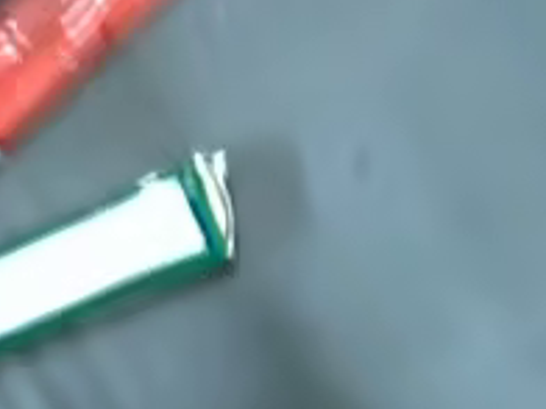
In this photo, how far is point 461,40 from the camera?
25.4cm

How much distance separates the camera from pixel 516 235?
25.7 cm

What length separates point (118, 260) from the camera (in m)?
0.22

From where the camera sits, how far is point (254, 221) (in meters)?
0.26

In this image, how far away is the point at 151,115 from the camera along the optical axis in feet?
0.83

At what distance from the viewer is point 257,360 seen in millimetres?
257

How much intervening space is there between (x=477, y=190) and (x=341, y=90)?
0.151ft

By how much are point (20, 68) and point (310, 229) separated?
0.300 ft

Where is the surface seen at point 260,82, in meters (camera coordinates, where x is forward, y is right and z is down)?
(0.253, -0.004, -0.034)

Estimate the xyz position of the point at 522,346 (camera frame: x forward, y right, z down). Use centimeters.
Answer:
(25.8, 6.7, 3.9)

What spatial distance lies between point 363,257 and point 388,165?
26 millimetres

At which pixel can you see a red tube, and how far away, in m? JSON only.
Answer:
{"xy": [71, 9], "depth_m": 0.240}

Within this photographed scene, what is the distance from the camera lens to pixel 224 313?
256 millimetres

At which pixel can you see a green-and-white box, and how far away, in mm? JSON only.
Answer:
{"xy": [54, 268], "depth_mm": 221}

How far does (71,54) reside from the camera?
0.791 feet

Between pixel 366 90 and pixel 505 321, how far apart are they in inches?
2.91
